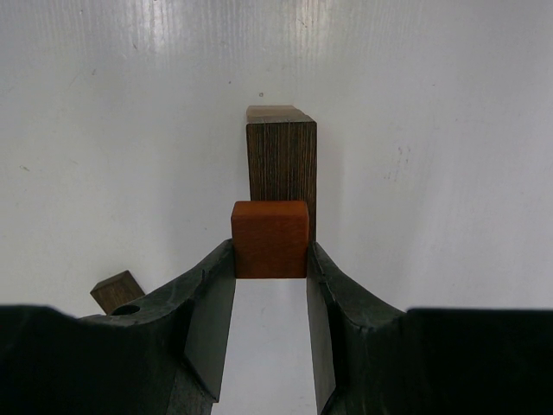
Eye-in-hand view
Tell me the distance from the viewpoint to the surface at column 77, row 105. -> Depth: 23.1cm.
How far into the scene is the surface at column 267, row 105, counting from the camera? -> 23.7cm, roughly.
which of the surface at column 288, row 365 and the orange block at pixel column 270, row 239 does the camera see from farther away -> The surface at column 288, row 365 sits farther back.
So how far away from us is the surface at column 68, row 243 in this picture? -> 26.6cm.
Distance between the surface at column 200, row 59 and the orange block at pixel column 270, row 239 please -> approx 15.4cm
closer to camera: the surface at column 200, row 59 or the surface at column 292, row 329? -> Should be the surface at column 200, row 59.
